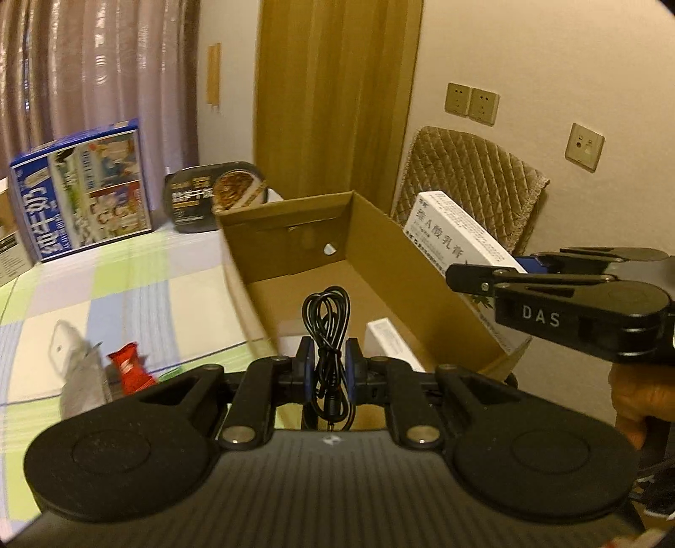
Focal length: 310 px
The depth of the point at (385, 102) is 84cm.
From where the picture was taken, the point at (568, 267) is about 16cm away.
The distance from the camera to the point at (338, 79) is 72cm.
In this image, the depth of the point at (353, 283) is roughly 50cm.
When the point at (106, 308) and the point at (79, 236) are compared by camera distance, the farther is the point at (79, 236).
